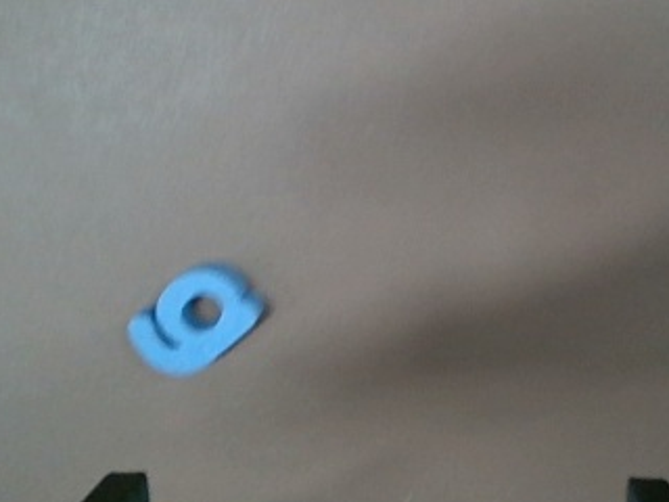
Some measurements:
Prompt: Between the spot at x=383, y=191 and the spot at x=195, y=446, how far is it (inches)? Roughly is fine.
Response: 4

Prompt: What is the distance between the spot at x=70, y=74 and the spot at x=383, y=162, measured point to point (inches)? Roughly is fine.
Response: 3

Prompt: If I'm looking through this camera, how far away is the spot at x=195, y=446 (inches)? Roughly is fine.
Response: 10

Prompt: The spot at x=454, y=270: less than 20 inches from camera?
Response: Yep

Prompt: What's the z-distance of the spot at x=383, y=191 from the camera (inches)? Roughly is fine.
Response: 9

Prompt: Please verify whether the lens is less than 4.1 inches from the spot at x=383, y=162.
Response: Nope

